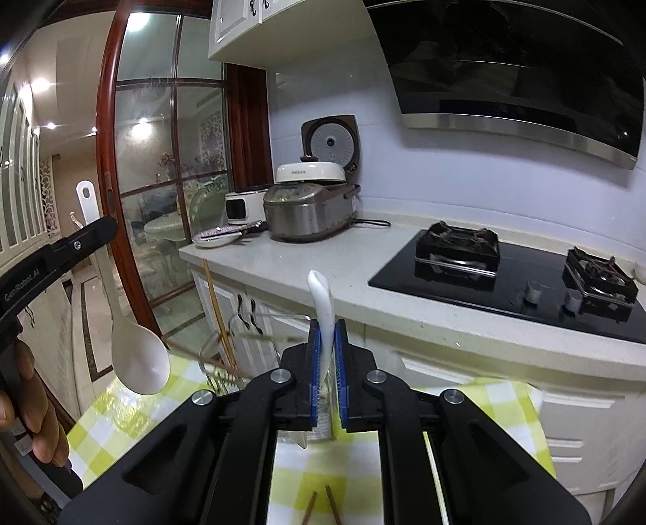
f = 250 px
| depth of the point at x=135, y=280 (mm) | 815 |
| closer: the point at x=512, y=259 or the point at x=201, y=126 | point at x=512, y=259 |
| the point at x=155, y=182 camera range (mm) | 842 |
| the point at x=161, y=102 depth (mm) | 735 |
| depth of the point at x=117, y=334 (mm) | 139 |
